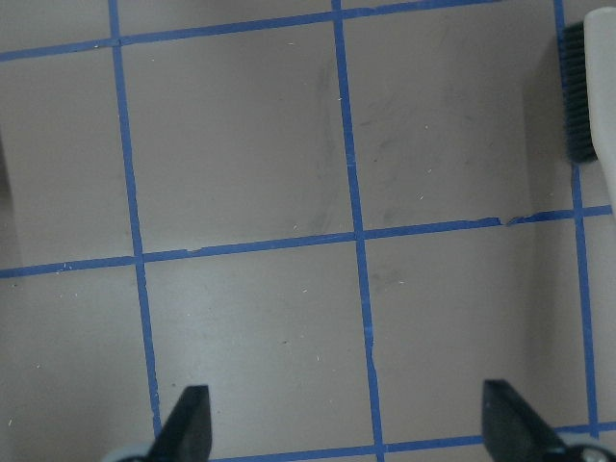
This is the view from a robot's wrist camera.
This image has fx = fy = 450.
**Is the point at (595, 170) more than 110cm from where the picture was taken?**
No

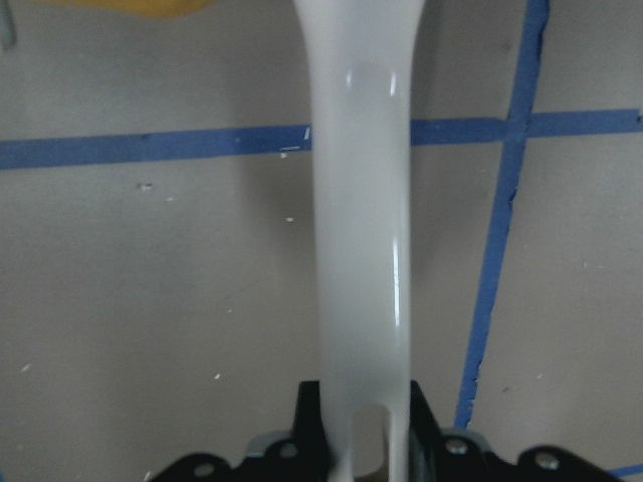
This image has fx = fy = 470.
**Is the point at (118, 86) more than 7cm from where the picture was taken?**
Yes

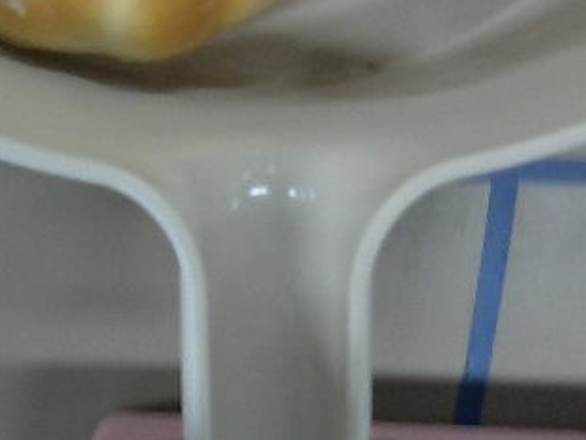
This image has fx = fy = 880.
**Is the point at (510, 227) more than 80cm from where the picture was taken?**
No

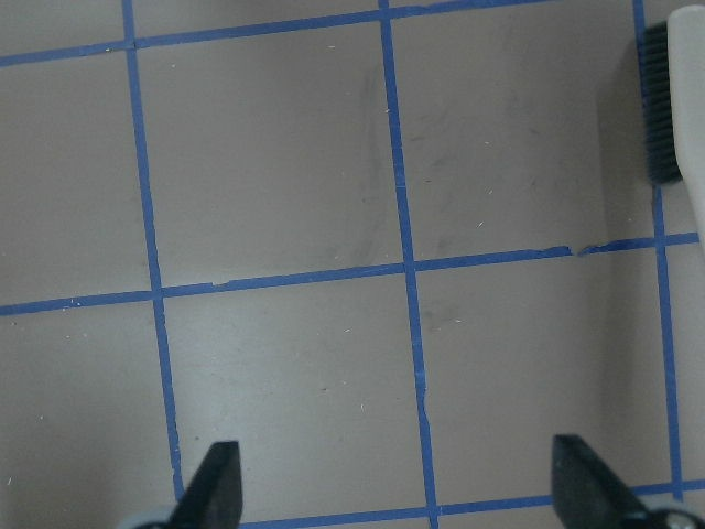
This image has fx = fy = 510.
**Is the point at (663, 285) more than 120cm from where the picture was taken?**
No

